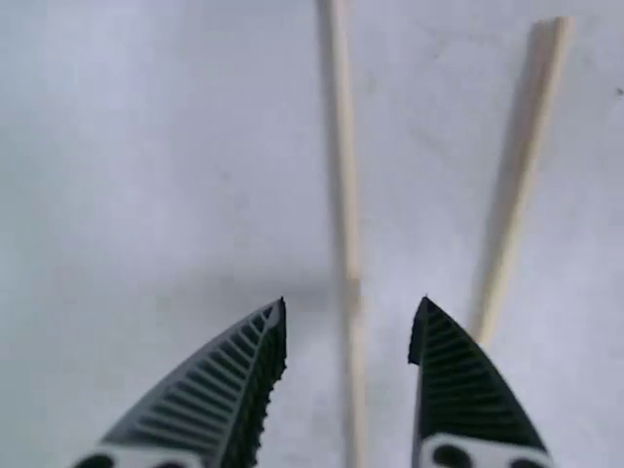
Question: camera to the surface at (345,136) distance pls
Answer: 14.3 centimeters, roughly.

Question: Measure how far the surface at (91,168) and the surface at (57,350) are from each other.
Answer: 7.6 centimeters

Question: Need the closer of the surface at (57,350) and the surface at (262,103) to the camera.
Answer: Should be the surface at (262,103).

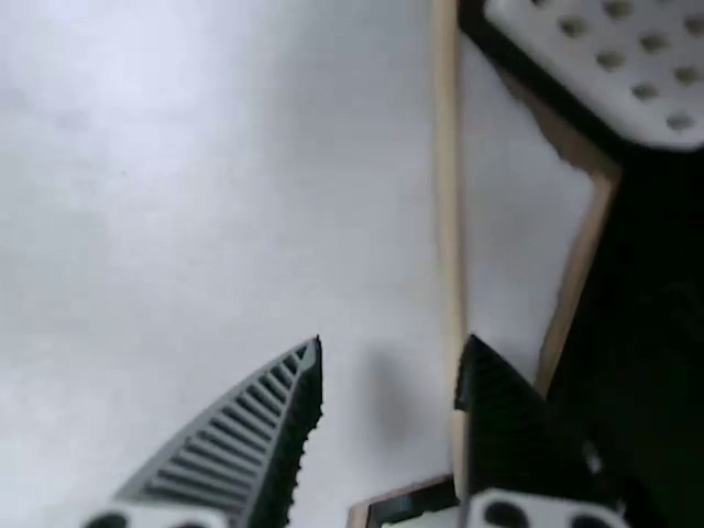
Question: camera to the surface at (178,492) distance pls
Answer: 8.2 centimeters, roughly.

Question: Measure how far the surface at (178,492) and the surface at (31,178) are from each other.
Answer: 10.4 centimeters

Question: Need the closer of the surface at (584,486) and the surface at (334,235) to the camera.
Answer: Should be the surface at (584,486).

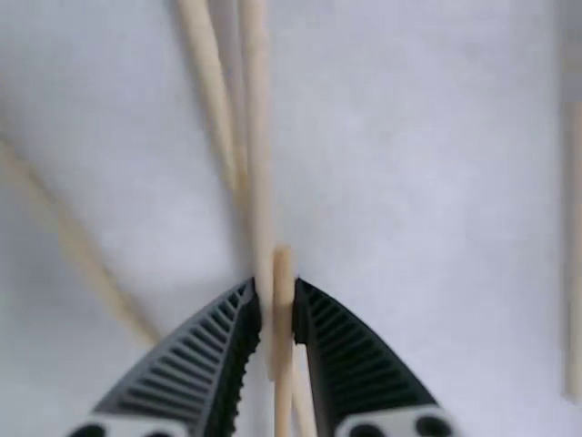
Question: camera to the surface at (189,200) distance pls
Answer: 11.4 centimeters, roughly.

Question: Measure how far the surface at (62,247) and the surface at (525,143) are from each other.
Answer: 13.2 centimeters

